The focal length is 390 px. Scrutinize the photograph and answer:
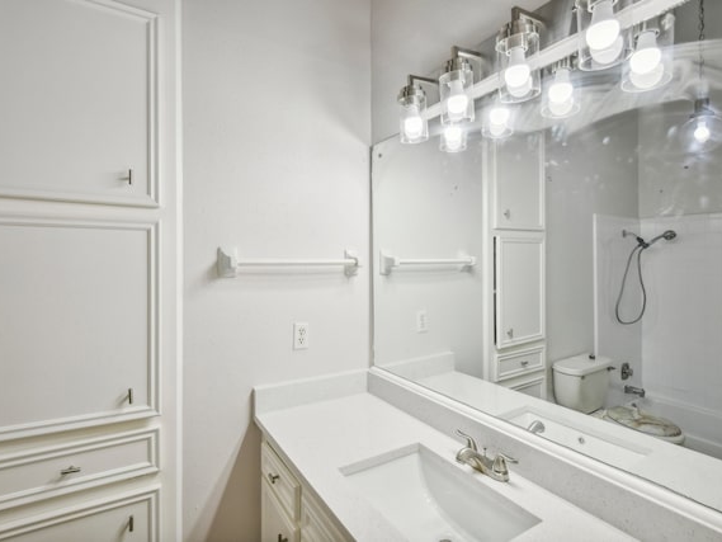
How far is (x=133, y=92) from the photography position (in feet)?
3.89

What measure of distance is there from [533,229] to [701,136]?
1.46ft

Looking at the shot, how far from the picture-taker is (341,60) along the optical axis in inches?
66.9

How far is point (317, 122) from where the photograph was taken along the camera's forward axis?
1625 millimetres

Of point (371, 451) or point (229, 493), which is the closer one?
point (371, 451)

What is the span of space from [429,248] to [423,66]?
2.36 feet

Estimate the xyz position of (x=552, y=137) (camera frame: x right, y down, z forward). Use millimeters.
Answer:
(537, -375, 1102)

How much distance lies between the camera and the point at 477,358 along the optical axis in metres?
1.36

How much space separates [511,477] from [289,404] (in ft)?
2.78

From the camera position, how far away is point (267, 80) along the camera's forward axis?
1503mm

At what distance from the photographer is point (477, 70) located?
1.31 meters

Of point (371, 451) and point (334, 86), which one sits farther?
point (334, 86)

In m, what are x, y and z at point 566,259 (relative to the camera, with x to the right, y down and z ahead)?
(0.57, -0.03, 1.09)

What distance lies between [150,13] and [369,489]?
162 cm

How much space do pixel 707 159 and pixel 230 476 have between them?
1.68m

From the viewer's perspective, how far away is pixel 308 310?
1596 millimetres

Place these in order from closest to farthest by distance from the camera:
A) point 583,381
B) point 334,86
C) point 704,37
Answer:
point 704,37, point 583,381, point 334,86

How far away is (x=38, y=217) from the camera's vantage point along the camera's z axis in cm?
106

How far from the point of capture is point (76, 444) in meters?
1.12

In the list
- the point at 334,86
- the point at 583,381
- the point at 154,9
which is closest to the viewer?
the point at 583,381

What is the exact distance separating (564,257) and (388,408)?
2.87 ft

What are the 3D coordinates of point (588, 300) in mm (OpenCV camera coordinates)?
(594, 77, 1031)

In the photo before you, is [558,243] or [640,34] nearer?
[640,34]
